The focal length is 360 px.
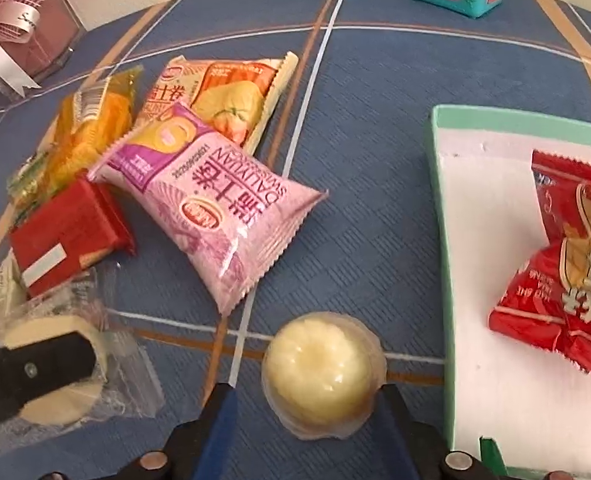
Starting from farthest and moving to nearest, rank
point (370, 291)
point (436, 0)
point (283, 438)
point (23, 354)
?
point (436, 0), point (370, 291), point (283, 438), point (23, 354)

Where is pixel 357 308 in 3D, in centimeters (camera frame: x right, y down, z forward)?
(2.5, 2.7, 13.9)

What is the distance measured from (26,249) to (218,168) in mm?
116

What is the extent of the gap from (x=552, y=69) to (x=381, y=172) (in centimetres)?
16.6

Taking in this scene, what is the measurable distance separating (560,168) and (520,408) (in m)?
0.096

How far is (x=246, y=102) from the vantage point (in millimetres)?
174

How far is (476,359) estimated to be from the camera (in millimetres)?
118

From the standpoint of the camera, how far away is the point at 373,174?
16.8cm

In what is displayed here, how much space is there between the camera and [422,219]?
0.496 feet

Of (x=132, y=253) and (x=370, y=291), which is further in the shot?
(x=132, y=253)

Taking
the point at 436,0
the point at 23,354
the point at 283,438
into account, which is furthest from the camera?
the point at 436,0

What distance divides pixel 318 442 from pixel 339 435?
0.011 meters

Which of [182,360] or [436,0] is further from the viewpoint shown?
[436,0]

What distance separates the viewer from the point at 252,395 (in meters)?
0.131

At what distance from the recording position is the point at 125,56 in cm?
30.2

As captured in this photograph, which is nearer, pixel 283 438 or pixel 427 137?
pixel 283 438

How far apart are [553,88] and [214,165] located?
0.700 ft

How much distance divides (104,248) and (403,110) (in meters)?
0.171

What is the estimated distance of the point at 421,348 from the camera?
126 mm

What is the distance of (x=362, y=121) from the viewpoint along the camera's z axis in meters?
0.185

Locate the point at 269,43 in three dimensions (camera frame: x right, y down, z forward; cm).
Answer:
(-1.9, -14.8, 24.1)

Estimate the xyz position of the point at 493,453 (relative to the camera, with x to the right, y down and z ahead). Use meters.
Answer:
(0.065, 0.066, 0.088)

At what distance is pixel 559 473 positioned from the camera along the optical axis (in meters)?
0.055
